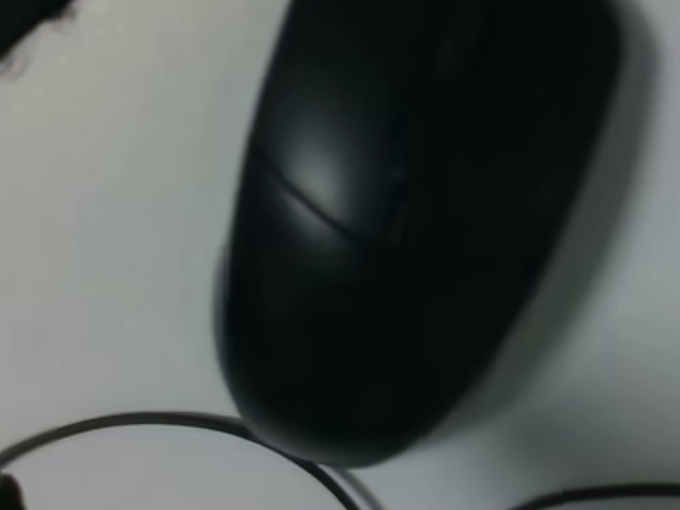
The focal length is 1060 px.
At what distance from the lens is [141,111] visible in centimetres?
21.7

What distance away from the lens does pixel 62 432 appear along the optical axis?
23.5 centimetres

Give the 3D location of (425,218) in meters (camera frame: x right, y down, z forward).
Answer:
(0.014, -0.006, 0.177)

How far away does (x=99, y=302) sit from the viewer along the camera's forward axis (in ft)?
0.75

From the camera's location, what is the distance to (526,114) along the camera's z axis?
0.18 meters

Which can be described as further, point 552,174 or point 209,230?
point 209,230

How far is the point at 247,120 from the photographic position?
215 millimetres

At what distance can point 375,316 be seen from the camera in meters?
0.18

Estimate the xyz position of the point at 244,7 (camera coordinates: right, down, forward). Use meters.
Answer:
(-0.018, -0.048, 0.210)

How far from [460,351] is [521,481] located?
0.05 metres

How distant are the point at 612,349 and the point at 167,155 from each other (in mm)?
99

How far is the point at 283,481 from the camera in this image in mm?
233

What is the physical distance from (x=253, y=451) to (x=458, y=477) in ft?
0.15

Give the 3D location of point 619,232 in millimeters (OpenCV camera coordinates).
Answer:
(56, -5, 212)

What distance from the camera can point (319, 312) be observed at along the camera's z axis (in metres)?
0.18

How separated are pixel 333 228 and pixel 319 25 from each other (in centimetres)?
3.4

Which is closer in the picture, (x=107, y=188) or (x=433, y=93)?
(x=433, y=93)

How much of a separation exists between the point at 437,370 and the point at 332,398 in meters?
0.02

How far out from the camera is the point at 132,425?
0.23 metres

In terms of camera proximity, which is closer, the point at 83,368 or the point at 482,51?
the point at 482,51

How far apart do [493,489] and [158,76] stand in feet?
0.36
